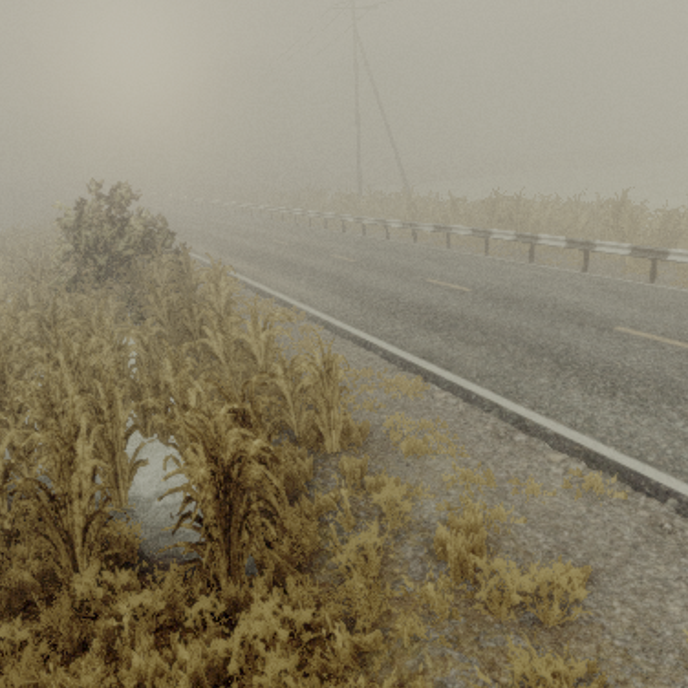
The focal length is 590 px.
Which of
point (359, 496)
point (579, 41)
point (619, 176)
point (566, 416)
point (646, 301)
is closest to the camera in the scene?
point (359, 496)

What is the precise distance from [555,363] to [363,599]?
614cm

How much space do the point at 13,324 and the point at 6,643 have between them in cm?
722

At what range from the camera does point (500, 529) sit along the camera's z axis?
20.3 feet

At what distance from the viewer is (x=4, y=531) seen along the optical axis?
6.40 m

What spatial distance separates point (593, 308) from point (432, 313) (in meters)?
3.24

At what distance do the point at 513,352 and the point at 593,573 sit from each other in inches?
211

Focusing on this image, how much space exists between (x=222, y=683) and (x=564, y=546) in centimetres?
343

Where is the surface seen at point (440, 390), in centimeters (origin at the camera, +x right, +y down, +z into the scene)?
(151, 75, 959)

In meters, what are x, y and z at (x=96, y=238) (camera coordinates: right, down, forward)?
(-6.55, -2.77, 14.89)

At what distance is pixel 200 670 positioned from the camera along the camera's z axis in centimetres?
451

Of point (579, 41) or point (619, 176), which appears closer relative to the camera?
point (619, 176)

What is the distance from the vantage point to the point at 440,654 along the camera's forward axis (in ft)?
15.6

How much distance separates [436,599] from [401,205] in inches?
998

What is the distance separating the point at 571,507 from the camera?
6489 millimetres

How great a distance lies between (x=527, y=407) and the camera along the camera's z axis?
8.51 meters

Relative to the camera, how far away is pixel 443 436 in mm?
7966

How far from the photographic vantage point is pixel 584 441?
7.51m

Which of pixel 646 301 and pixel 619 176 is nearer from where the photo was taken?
pixel 646 301

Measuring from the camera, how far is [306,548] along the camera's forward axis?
5.97 m

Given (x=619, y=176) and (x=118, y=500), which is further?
(x=619, y=176)

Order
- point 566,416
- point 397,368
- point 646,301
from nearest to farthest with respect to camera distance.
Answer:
point 566,416 < point 397,368 < point 646,301

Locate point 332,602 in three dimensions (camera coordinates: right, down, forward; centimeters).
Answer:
(-12, 223, 506)
